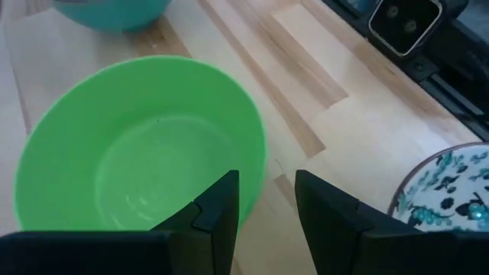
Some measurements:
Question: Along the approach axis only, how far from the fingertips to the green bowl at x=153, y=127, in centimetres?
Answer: Close to 6.7 centimetres.

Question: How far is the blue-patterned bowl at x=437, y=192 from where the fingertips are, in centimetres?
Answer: Approximately 7.9 centimetres.

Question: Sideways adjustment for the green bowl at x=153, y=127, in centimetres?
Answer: It's 7.4 centimetres left.

